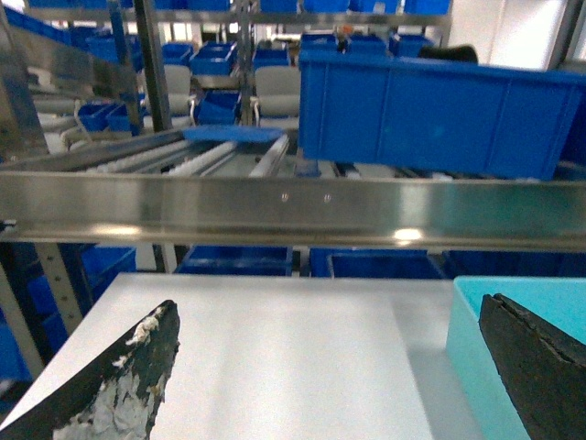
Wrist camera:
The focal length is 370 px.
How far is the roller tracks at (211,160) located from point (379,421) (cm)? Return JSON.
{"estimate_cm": 68.5}
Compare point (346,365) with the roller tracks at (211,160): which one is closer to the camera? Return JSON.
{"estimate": "point (346,365)"}
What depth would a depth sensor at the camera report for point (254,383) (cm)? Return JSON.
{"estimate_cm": 42.8}
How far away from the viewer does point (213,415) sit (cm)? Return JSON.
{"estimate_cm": 39.0}
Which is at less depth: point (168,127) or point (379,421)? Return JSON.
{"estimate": "point (379,421)"}
